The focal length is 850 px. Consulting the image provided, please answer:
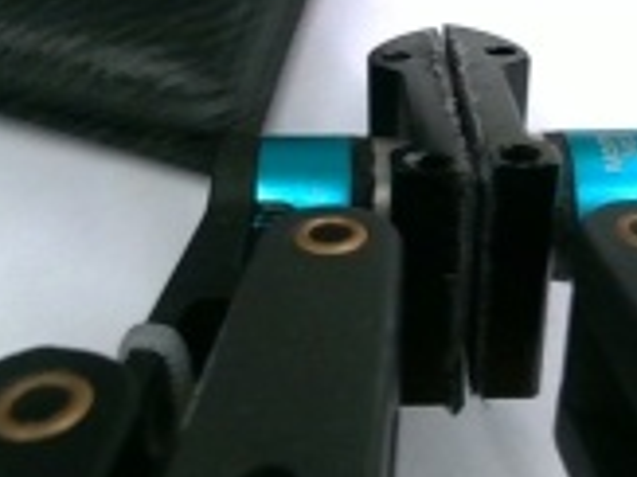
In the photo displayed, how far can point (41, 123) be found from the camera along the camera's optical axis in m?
0.121

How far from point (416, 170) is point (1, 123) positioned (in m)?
0.067

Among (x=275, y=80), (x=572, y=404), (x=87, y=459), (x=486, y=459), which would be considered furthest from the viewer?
(x=275, y=80)

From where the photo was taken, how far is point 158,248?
0.114 metres

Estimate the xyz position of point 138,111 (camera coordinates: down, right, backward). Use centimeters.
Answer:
(-1.8, -2.5, -11.8)

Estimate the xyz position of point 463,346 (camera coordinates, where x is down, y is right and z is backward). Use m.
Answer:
(0.012, 0.016, -0.094)

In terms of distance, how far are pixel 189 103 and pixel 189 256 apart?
4.2 cm

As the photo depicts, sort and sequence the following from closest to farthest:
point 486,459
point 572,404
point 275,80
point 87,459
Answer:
point 87,459
point 572,404
point 486,459
point 275,80

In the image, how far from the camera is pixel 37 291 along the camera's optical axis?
0.113 m

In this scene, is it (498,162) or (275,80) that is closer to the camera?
(498,162)

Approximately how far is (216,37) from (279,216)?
0.167 ft

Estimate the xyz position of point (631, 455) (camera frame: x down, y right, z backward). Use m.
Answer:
(0.018, 0.026, -0.072)

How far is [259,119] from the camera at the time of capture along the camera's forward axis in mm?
120

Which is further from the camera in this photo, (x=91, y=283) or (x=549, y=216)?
(x=91, y=283)

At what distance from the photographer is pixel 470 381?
0.316 feet

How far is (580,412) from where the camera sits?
78mm

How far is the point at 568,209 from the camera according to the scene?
0.084 m

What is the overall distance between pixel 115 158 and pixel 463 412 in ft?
0.190

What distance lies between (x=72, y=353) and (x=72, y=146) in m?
0.060

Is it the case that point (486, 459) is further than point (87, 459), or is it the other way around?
point (486, 459)

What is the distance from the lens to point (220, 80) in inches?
4.67

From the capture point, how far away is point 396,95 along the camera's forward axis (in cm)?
9.9

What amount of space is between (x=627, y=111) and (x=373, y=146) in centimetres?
5.0
